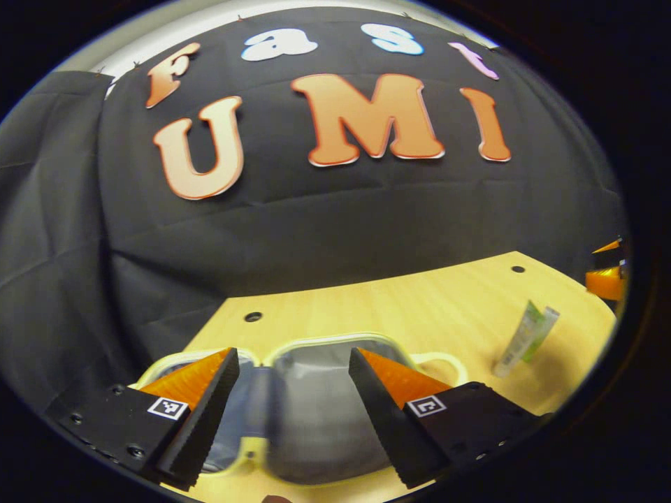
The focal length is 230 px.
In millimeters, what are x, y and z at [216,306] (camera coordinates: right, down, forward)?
(-432, 233, 715)

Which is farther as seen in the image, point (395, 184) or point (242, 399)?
point (395, 184)

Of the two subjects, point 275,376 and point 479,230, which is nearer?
point 275,376

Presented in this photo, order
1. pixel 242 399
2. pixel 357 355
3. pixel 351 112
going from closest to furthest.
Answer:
pixel 357 355 → pixel 242 399 → pixel 351 112

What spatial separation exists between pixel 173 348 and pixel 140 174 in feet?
2.59

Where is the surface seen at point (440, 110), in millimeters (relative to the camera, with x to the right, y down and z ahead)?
(348, -473, 492)

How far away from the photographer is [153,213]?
0.55 metres

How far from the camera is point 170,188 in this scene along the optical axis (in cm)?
52.6

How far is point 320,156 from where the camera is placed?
1.730 feet

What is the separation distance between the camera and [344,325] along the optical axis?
1.591 ft

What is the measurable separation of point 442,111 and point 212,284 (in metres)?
1.01

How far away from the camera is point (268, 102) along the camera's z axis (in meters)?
0.45

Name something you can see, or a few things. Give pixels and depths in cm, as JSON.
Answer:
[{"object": "suitcase", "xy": [321, 405], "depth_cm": 25.5}]

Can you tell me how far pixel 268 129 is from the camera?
1.584 ft

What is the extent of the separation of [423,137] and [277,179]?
0.43 metres

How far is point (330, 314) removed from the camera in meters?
0.54

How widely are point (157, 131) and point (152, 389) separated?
2.576ft

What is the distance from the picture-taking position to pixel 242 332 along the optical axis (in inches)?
19.01
